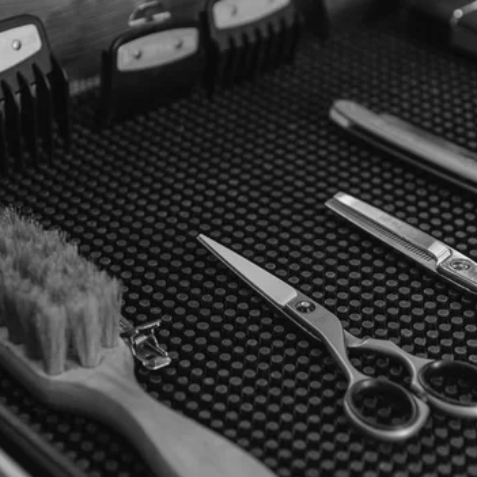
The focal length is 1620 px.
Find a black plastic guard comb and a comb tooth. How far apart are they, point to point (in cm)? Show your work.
Black plastic guard comb: at (0, 93), depth ≈ 75.8 cm
Comb tooth: at (44, 109), depth ≈ 76.8 cm
Difference in the image plane ≈ 2.0 cm
Depth difference = 76.8 − 75.8 = 1.0 cm
Distance = √(difference in the image plane² + depth difference²) = √(2.0² + 1.0²) = 2.2 cm
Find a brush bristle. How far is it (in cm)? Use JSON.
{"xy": [34, 287], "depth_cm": 62.4}
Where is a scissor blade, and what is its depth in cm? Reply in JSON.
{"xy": [392, 230], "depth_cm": 72.0}
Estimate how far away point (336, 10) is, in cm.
90.9
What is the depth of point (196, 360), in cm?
65.7
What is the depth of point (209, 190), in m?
0.758
